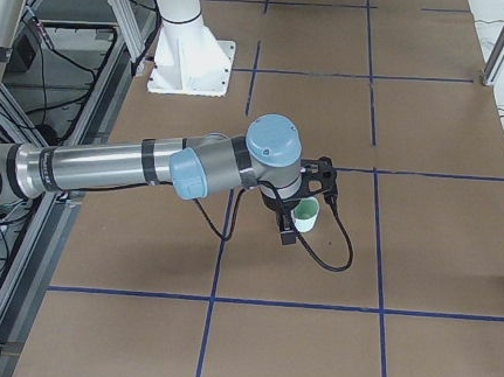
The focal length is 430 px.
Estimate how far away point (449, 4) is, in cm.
170.8
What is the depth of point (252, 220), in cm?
114.7
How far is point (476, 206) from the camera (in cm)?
117.5
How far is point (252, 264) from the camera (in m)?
1.074
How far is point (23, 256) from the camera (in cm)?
187.6
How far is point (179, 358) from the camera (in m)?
0.947
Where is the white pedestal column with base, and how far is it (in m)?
(191, 60), 1.383 m
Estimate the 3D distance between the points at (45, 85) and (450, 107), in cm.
224.3
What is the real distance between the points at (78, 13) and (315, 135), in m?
2.631
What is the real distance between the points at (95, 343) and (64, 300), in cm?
13.8
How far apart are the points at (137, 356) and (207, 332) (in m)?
0.157
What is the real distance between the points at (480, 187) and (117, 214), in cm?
99.7
